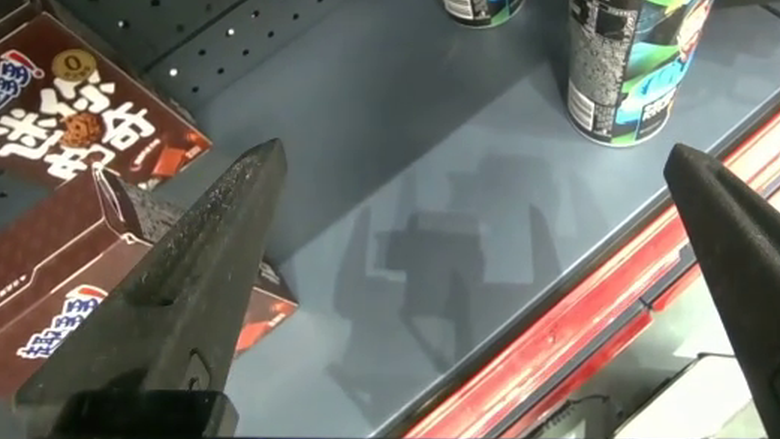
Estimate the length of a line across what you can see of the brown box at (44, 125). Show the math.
Physical size: about 9.3 cm
Endpoints: (6, 170), (109, 51)
Size in the image = sqrt((109 - 6)^2 + (170 - 51)^2) = 157 px
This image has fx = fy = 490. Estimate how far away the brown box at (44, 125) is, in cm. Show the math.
Depth = focal length * physical size / size in the image = 490 * 9.3 / 157 = 29.0 cm
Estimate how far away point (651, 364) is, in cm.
101.5
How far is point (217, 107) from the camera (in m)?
0.393
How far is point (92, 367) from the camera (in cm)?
6.8
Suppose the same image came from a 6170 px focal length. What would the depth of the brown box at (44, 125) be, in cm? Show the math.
Depth = focal length * physical size / size in the image = 6170 * 9.3 / 157 = 365.5 cm
